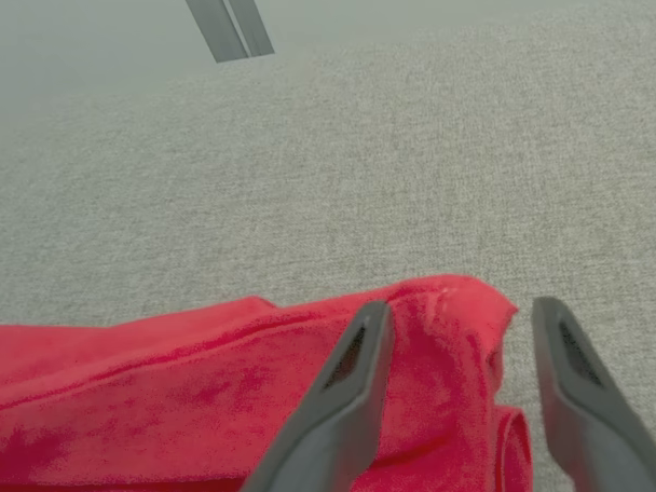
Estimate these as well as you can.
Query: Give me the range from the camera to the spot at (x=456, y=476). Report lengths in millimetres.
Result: Seen from the camera, the spot at (x=456, y=476) lies at a depth of 123 mm.
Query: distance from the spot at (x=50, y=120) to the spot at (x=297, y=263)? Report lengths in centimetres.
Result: From the spot at (x=50, y=120) to the spot at (x=297, y=263) it is 25.2 cm.
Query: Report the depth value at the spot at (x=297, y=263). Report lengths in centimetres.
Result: Along the camera's viewing axis, the spot at (x=297, y=263) is 19.9 cm out.
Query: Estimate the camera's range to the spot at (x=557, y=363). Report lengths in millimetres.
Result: From the lens, the spot at (x=557, y=363) is about 81 mm away.
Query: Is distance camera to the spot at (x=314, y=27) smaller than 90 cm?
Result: Yes.
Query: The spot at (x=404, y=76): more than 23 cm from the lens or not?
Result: Yes.
